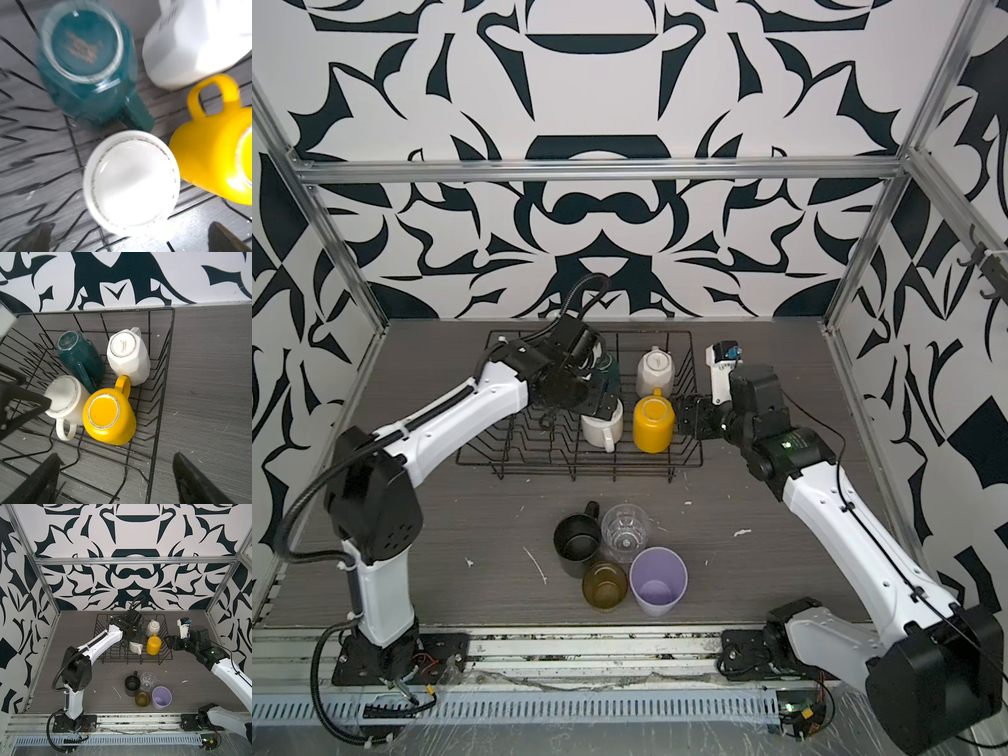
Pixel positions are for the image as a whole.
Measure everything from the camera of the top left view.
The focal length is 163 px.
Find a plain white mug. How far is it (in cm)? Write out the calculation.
Pixel: (130, 179)
Edges: (82, 177), (179, 190)
Span in the image = √((179 - 82)² + (190 - 177)²) = 98 px
Actual span ≈ 8.3 cm
Depth = focal length × actual span / span in the image = 163 × 8.3 / 98 = 13.8 cm
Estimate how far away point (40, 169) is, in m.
0.22
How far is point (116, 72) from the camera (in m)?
0.10
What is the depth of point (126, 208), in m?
0.13
